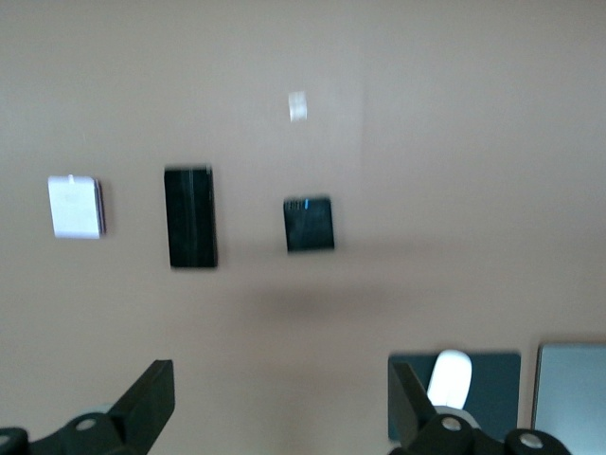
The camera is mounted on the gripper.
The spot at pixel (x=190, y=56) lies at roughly 516 millimetres from the camera.
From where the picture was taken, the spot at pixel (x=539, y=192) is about 524 millimetres away.
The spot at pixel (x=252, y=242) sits 562 millimetres from the camera.
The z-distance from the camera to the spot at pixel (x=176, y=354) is 604 millimetres.
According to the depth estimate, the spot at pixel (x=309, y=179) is 539 millimetres from the camera.
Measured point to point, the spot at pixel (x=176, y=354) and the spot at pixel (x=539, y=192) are 612 millimetres apart.
